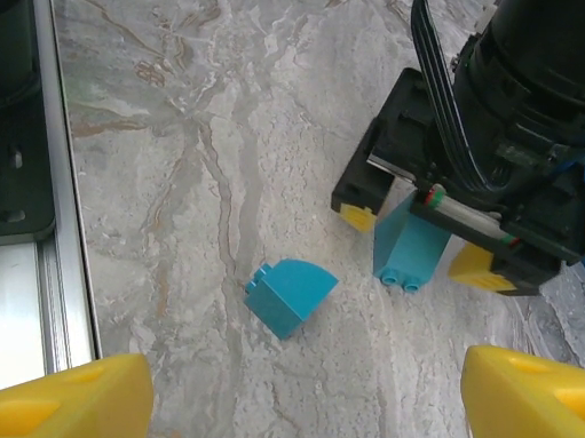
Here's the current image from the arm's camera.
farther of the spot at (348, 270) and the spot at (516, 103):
spot at (348, 270)
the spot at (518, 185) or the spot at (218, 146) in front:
spot at (518, 185)
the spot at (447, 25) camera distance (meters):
0.512
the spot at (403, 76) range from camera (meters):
0.216
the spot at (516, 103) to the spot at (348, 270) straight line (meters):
0.153
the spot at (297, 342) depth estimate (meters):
0.240
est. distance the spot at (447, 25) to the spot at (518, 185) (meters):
0.411
